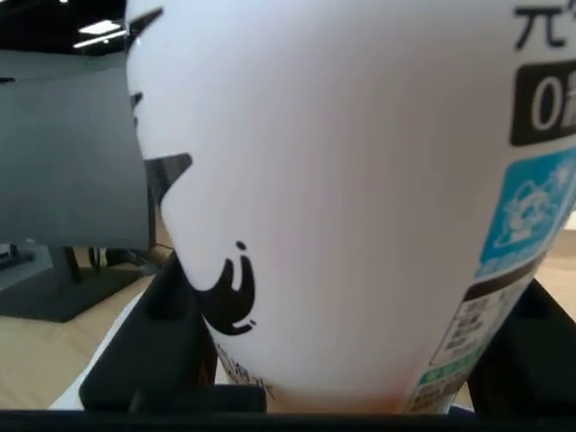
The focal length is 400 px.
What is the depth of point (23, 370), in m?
0.486
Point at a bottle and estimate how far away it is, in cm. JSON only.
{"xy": [378, 191], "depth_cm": 4.9}
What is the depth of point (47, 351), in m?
0.523
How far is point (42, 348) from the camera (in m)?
0.531
